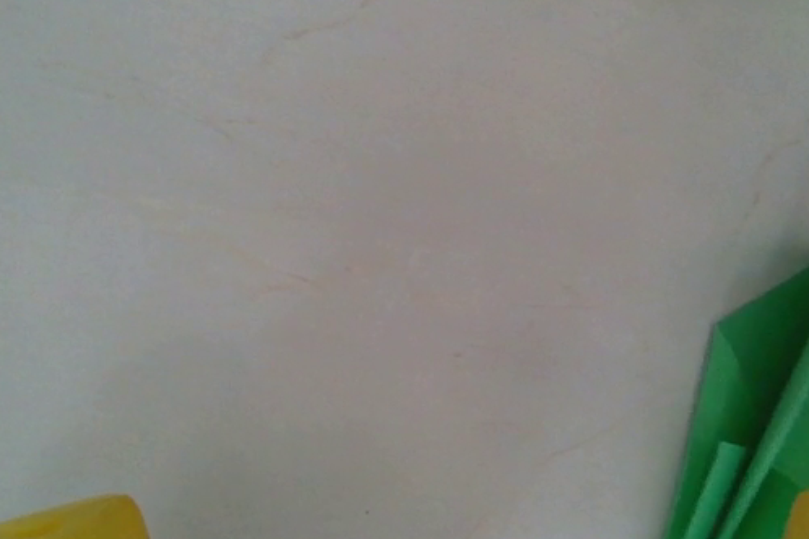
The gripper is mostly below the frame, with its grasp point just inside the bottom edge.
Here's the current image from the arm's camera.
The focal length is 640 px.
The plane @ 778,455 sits 18 cm from the gripper's fingertips.
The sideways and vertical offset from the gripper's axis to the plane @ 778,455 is 12 cm right and 8 cm down.
